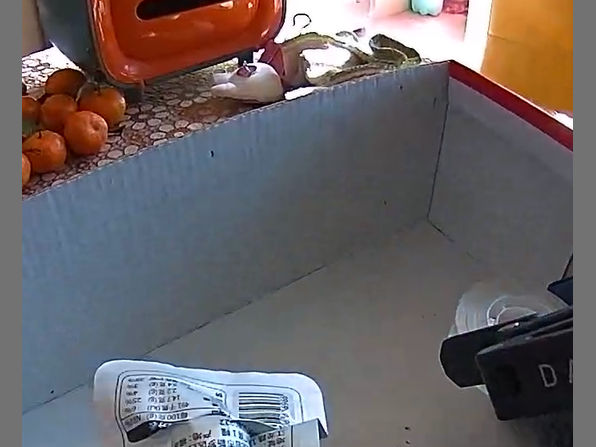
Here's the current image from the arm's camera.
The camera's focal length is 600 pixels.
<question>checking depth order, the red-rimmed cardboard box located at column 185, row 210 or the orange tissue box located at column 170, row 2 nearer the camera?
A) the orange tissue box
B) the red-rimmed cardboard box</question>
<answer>B) the red-rimmed cardboard box</answer>
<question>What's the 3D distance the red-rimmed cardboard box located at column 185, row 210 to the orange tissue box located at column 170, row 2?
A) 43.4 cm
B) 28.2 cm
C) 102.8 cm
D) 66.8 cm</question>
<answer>B) 28.2 cm</answer>
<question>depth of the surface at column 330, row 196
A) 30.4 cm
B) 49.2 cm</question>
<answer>A) 30.4 cm</answer>
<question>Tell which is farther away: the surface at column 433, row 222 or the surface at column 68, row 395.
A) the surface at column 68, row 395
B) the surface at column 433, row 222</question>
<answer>B) the surface at column 433, row 222</answer>
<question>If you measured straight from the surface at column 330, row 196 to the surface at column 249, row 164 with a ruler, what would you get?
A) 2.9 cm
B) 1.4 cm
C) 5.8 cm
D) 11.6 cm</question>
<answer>C) 5.8 cm</answer>
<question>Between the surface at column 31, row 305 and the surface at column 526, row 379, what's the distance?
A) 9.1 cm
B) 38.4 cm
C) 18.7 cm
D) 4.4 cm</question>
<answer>C) 18.7 cm</answer>
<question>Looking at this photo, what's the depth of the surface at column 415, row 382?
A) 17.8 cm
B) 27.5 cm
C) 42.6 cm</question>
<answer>B) 27.5 cm</answer>
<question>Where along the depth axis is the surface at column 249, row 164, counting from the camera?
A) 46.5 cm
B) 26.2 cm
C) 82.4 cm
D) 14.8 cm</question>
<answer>B) 26.2 cm</answer>
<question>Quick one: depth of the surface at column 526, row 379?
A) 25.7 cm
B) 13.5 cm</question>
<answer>B) 13.5 cm</answer>
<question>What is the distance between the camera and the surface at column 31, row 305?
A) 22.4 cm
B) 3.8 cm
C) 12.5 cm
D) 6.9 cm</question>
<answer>A) 22.4 cm</answer>
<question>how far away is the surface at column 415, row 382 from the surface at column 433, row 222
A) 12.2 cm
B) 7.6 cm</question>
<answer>A) 12.2 cm</answer>
